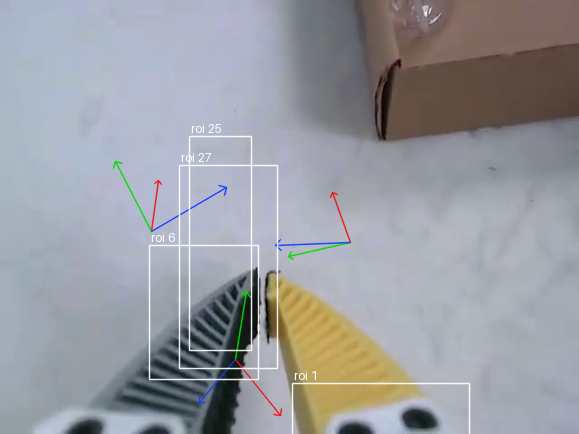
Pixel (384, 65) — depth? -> 5.5 in
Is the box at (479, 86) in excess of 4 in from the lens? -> Yes
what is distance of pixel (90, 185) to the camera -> 7.8 in
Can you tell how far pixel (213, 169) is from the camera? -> 7.5 in
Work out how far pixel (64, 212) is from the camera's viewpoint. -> 7.6 in
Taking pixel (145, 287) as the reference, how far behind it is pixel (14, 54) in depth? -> 2.4 in
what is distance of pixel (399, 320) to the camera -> 6.2 in
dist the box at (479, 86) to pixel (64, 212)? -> 7.3 in
